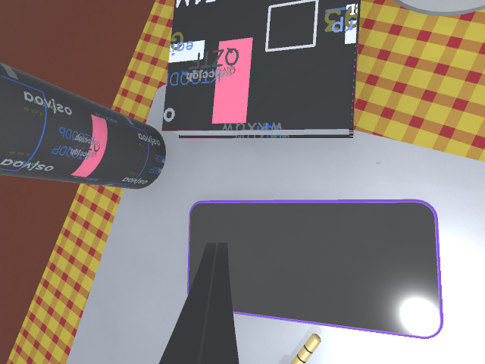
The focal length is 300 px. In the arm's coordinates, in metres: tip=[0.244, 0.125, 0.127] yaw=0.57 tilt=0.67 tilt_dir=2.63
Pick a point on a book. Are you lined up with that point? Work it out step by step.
Book: at (262, 69)
Going straight down, the gripper lands at: (273, 234)
Gap right in the image ≈ -0.002 m
Gap up in the image ≈ 0.105 m
Image right, in the arm's axes = (cos(yaw), sin(yaw)) = (cos(0.57), sin(0.57)) = (0.842, 0.540)
Image up, in the arm's axes = (-sin(yaw), cos(yaw)) = (-0.540, 0.842)
Move = gap right × image right + gap up × image up = -0.002 × (0.842, 0.540) + 0.105 × (-0.540, 0.842) = (-0.058, 0.087) m
New position = tip + move = (0.244, 0.125) + (-0.058, 0.087) = (0.186, 0.212) m
Distance to move = √((-0.058)² + 0.087²) = 0.105 m
Lined up (within 0.02 m)? 0.105 ≥ 0.02, so no
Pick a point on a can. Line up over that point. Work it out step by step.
Can: at (72, 138)
Going straight down, the gripper lands at: (273, 234)
Gap right in the image ≈ -0.087 m
Gap up in the image ≈ 0.053 m
Image right, in the arm's axes = (cos(yaw), sin(yaw)) = (cos(0.57), sin(0.57)) = (0.842, 0.540)
Image up, in the arm's axes = (-sin(yaw), cos(yaw)) = (-0.540, 0.842)
Move = gap right × image right + gap up × image up = -0.087 × (0.842, 0.540) + 0.053 × (-0.540, 0.842) = (-0.102, -0.002) m
New position = tip + move = (0.244, 0.125) + (-0.102, -0.002) = (0.142, 0.123) m
Distance to move = √((-0.102)² + (-0.002)²) = 0.102 m
Lined up before moving (within 0.02 m)? 0.102 ≥ 0.02, so no
